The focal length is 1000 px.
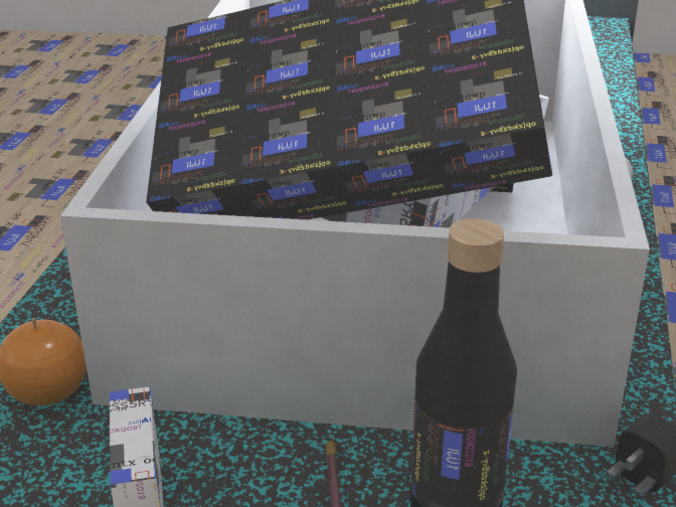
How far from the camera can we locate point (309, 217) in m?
0.741

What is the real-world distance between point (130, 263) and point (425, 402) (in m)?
0.245

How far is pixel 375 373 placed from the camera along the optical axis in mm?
734

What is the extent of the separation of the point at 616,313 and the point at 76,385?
1.337ft

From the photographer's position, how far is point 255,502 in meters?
0.694

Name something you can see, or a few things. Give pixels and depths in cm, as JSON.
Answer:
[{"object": "box", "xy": [345, 107], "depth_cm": 72.0}, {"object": "plug", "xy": [649, 453], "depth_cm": 68.5}, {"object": "bottle", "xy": [465, 381], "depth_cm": 57.3}]

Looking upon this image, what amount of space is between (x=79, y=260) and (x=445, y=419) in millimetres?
294

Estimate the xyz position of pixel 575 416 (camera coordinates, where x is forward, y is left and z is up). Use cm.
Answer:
(73.1, -17.3, -11.9)

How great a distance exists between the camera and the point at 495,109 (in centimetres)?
68.0

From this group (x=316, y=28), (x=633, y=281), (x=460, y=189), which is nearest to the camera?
(x=633, y=281)

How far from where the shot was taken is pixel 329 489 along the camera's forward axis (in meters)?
0.699

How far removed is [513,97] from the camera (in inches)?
26.84

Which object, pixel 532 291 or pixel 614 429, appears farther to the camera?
pixel 614 429

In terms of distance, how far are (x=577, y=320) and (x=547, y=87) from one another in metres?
0.590

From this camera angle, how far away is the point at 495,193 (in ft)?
3.530

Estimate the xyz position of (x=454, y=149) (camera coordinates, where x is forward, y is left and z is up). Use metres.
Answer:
(0.678, -0.079, 0.071)

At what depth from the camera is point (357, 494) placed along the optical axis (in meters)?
0.700

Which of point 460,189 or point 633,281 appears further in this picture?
point 460,189
